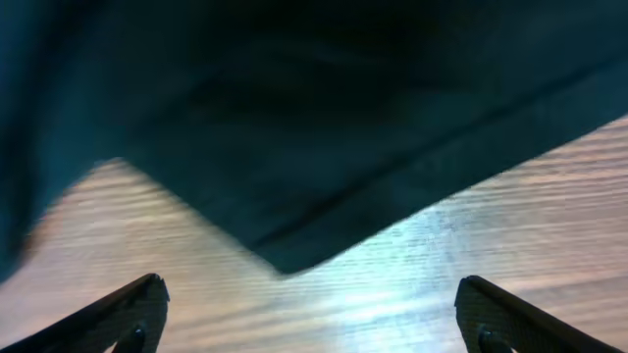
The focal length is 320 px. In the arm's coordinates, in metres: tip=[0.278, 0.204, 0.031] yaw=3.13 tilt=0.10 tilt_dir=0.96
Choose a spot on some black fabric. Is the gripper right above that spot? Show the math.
Black fabric: at (312, 113)
Going straight down, the gripper lands at: (317, 211)
Error right in the image ≈ -0.002 m
Error up in the image ≈ 0.041 m
Image right, in the arm's axes = (cos(yaw), sin(yaw)) = (cos(3.13), sin(3.13)) = (-1.000, 0.012)
Image up, in the arm's axes = (-sin(yaw), cos(yaw)) = (-0.012, -1.000)
Move = error right × image right + error up × image up = -0.002 × (-1.000, 0.012) + 0.041 × (-0.012, -1.000) = (0.002, -0.041) m
Goal = tip + move = (0.278, 0.204) + (0.002, -0.041) = (0.280, 0.163) m
Distance to move = √(0.002² + (-0.041)²) = 0.041 m
Lined up (within 0.02 m)? 0.041 ≥ 0.02, so no
